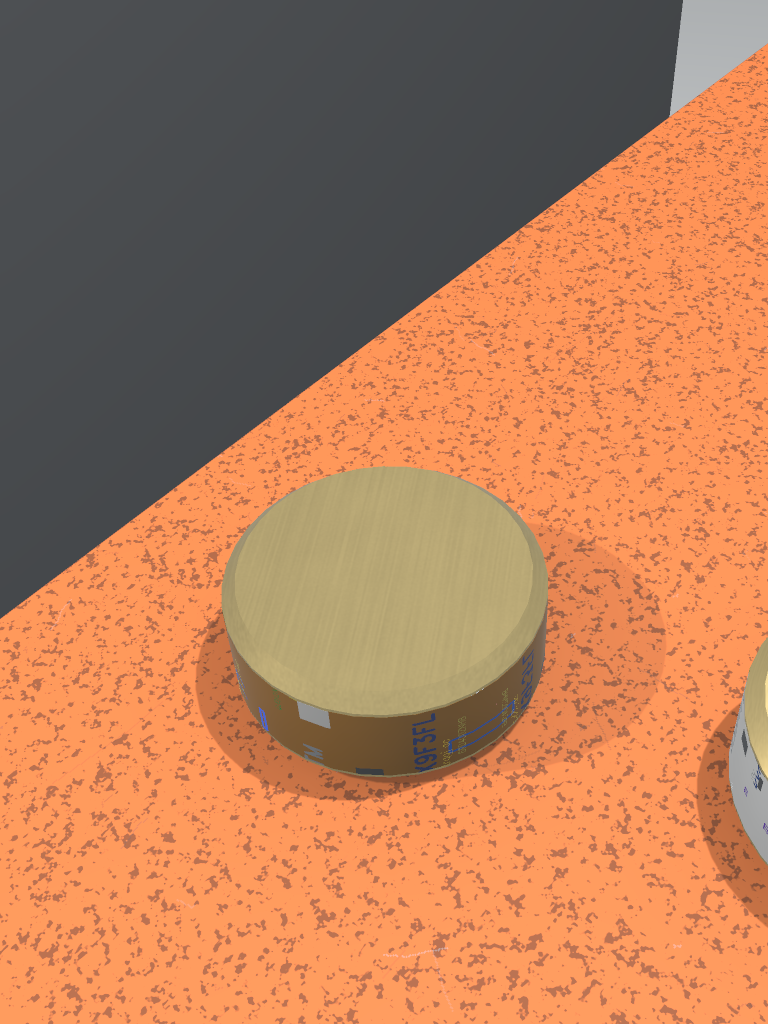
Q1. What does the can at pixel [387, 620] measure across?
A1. About 0.081 meters across.

